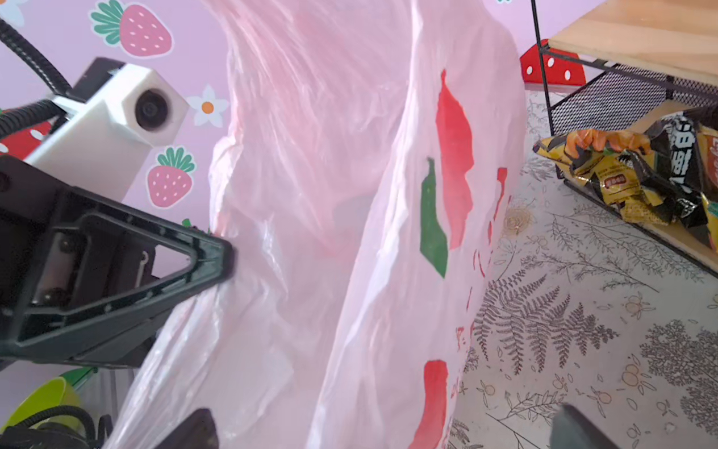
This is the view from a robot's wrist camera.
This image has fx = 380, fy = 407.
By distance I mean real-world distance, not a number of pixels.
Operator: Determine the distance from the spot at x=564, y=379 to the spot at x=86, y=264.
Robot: Roughly 13.1 inches.
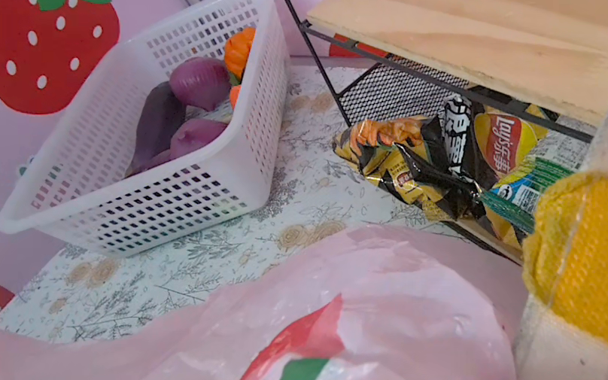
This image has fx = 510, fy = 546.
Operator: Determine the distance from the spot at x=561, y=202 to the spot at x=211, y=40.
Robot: Roughly 27.8 inches.
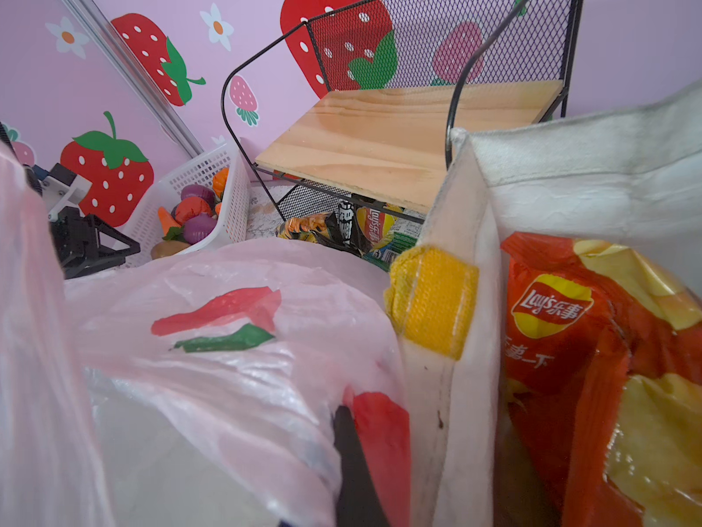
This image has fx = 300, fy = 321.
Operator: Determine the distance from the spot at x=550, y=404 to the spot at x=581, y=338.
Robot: Roughly 2.0 inches.
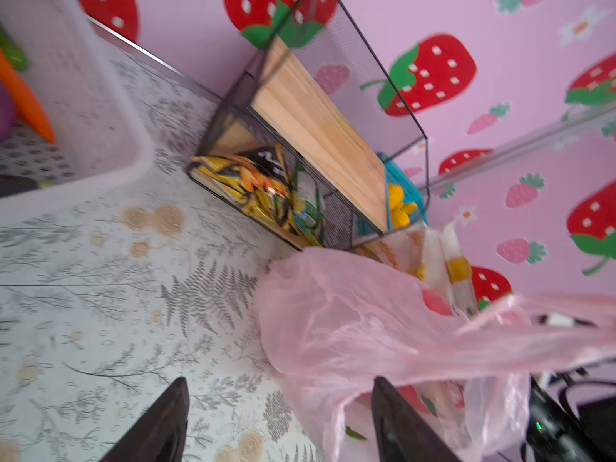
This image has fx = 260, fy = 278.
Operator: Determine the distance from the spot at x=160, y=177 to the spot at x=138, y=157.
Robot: Roughly 5.0 inches.
